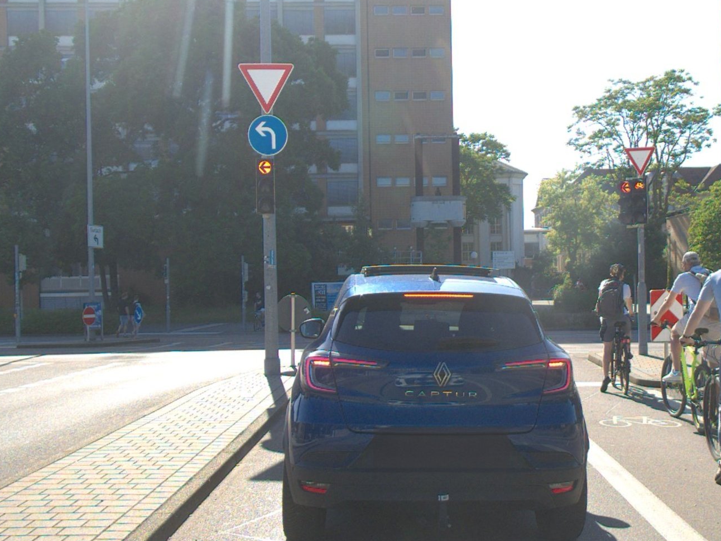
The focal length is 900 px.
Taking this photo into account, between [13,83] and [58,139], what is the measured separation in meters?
3.68

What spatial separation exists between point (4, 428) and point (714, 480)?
7.41m

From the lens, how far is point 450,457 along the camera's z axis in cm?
496

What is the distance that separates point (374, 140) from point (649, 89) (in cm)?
2518

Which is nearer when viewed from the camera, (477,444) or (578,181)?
(477,444)

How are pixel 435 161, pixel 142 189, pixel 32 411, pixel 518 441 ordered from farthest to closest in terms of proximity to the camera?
1. pixel 435 161
2. pixel 142 189
3. pixel 32 411
4. pixel 518 441

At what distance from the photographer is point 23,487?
6335mm

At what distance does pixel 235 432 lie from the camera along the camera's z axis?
8475mm

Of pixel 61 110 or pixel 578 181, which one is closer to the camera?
pixel 61 110

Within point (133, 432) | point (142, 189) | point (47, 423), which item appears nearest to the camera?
point (133, 432)

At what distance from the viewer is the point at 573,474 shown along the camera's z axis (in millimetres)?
4835

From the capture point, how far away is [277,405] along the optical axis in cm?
1045

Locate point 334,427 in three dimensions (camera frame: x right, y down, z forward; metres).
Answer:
(-0.14, 0.80, 4.84)

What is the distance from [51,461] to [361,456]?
3968 millimetres

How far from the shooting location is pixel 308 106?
54.7 m

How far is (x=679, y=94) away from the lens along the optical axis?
64248mm

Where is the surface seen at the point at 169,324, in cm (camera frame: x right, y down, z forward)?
(-930, 252, 4504)

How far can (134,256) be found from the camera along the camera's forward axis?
51.4m

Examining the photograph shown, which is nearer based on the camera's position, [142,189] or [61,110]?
[142,189]

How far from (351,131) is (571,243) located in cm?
2145

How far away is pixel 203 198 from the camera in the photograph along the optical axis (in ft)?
185

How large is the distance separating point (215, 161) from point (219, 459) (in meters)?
44.5

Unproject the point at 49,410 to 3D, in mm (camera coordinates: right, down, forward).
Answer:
(-3875, 1664, 11584)
